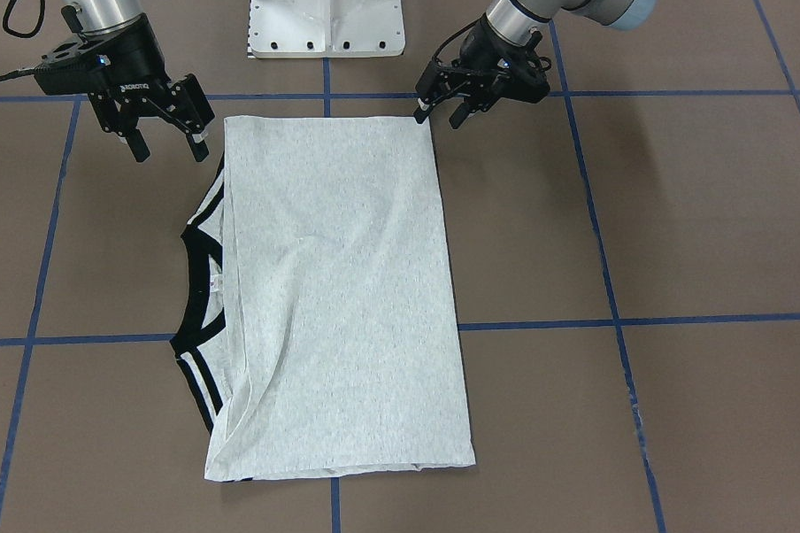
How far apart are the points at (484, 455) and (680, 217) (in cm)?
47.8
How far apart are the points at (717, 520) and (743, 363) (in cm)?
21.6
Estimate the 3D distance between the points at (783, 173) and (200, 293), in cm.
92.3
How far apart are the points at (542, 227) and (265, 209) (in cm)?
41.4
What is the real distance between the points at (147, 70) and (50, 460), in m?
0.487
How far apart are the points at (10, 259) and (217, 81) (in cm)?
41.4
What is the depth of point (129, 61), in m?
0.659
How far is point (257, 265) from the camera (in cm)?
86.7
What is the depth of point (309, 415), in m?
0.774
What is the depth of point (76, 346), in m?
0.812
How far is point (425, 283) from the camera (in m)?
0.857
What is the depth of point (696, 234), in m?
0.923
